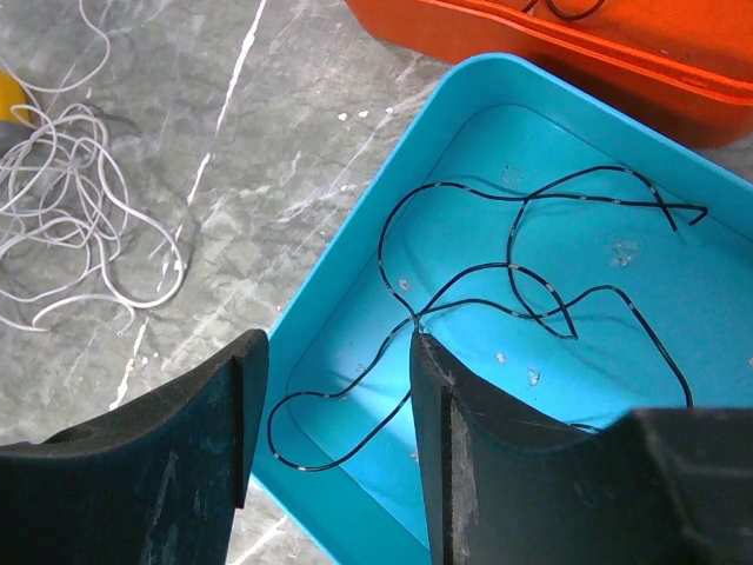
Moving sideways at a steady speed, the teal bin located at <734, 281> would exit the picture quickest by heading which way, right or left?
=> Right
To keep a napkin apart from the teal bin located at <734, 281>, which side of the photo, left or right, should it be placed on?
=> Left
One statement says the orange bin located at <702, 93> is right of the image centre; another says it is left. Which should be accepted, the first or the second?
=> The first
